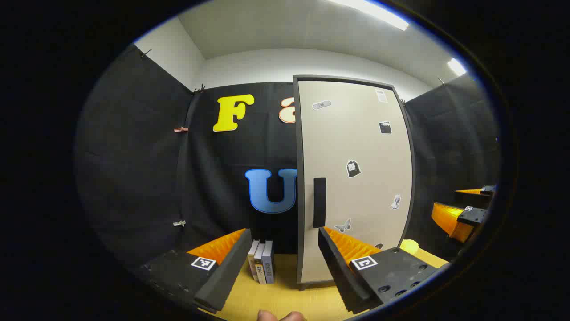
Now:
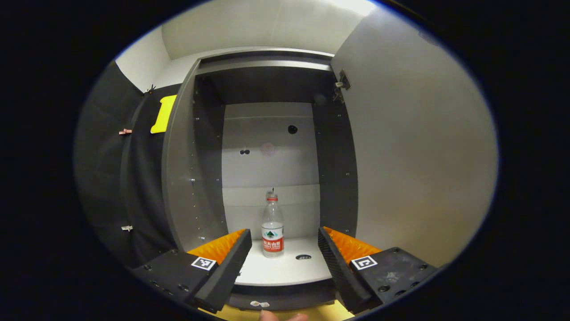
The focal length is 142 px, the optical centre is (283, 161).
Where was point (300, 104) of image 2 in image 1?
hidden
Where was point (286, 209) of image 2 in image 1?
hidden
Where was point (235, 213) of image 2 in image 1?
hidden
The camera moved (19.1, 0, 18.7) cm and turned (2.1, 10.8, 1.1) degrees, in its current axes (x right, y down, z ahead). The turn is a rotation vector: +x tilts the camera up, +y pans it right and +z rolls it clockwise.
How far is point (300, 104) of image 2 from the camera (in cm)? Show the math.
In image 1: hidden, so can't triangulate
Depth ≈ 54.6 cm
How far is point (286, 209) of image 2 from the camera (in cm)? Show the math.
In image 1: hidden, so can't triangulate
Depth ≈ 48.5 cm
